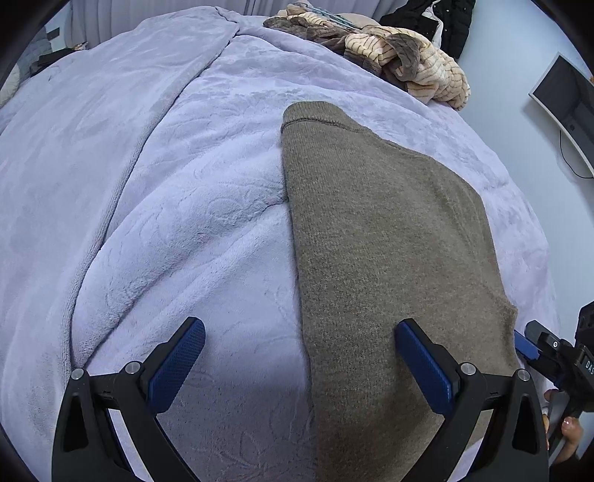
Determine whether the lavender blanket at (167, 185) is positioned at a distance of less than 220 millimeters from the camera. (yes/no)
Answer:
yes
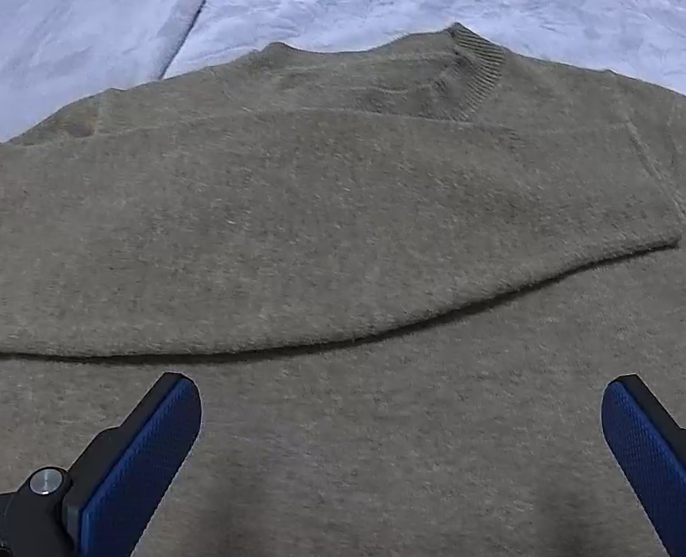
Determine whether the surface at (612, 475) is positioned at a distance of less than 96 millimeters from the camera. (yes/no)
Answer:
no
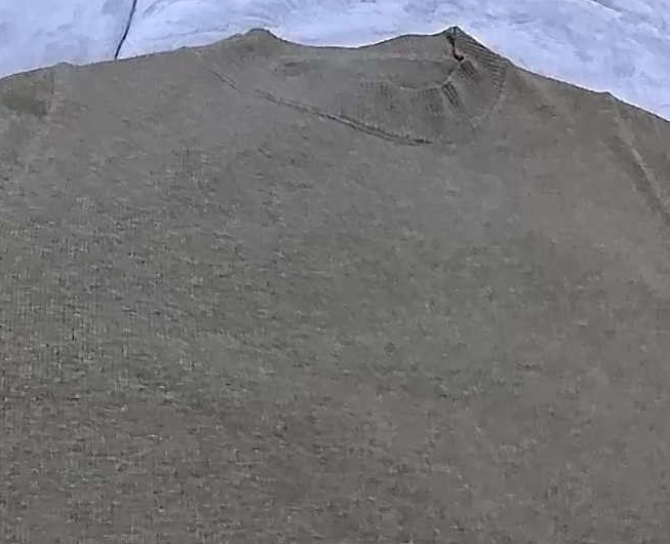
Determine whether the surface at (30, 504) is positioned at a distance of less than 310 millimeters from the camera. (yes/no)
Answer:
yes
